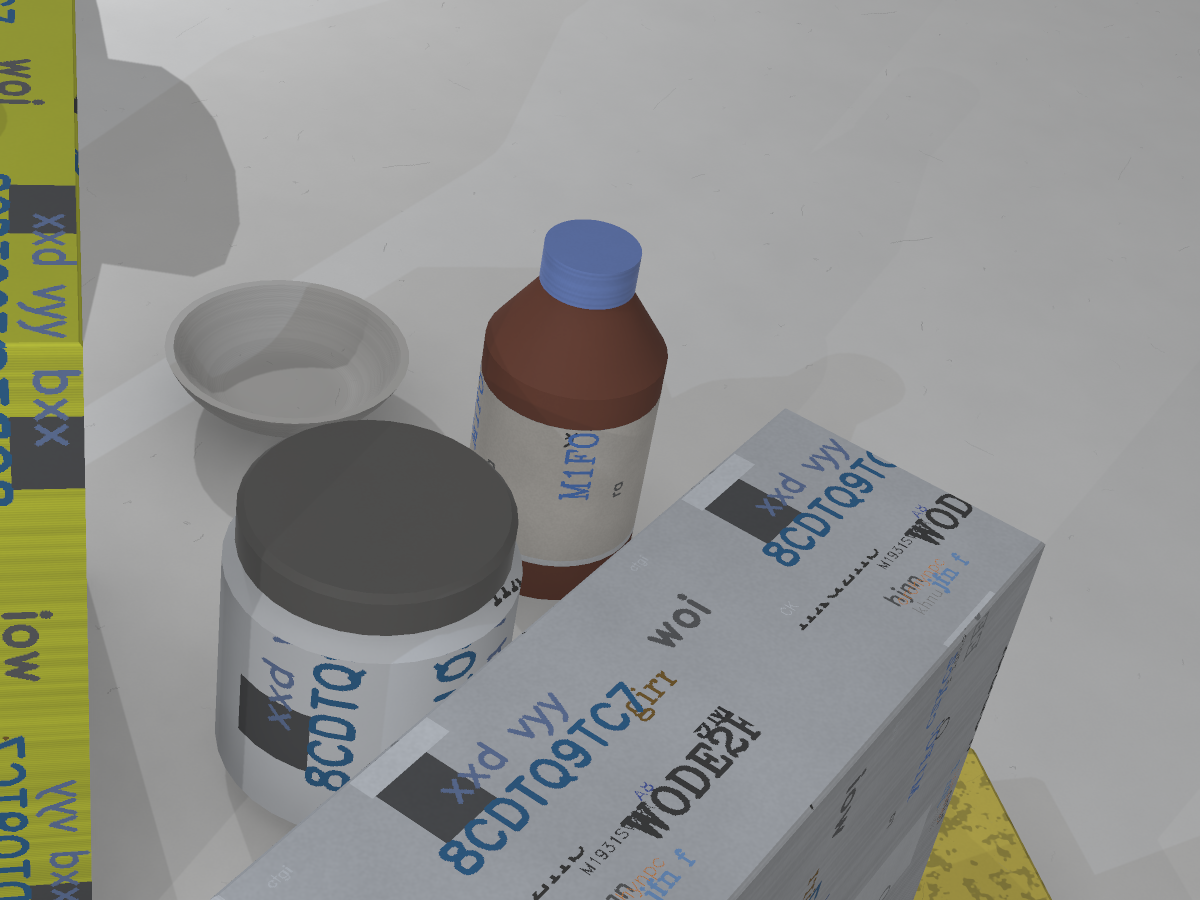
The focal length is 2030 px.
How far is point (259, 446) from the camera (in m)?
0.71
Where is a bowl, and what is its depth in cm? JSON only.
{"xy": [286, 355], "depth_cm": 74.5}
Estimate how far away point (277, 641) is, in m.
0.53
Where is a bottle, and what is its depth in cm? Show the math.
Pixel: (572, 403)
Endpoints: (528, 596), (600, 221)
Size in pixels = sqrt((600 - 528)**2 + (596 - 221)**2) = 382 px
Real size ~ 12.7 cm
Distance = focal length * real size / size in pixels = 2030 * 12.7 / 382 = 67.5 cm
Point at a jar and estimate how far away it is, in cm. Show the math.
Pixel: (355, 601)
Endpoints: (216, 693), (486, 462)
Size in pixels = sqrt((486 - 216)**2 + (693 - 462)**2) = 355 px
Real size ~ 10.0 cm
Distance = focal length * real size / size in pixels = 2030 * 10.0 / 355 = 57.2 cm
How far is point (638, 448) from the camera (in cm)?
64.4
